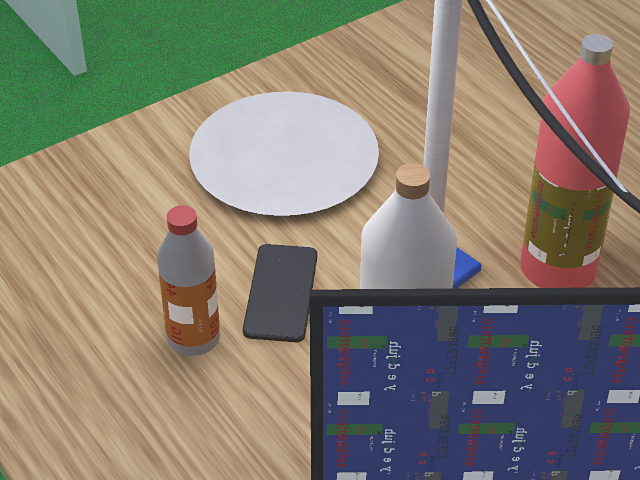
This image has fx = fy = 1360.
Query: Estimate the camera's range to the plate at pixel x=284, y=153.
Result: roughly 169 cm
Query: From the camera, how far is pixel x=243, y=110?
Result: roughly 173 cm
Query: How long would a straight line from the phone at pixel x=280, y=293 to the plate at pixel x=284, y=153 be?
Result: roughly 24 cm
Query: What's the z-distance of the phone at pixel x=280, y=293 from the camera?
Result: roughly 151 cm
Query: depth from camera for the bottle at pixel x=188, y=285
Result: roughly 138 cm
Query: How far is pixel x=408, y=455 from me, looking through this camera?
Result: roughly 103 cm
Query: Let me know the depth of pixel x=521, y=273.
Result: roughly 155 cm
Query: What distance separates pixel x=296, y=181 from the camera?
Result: roughly 165 cm
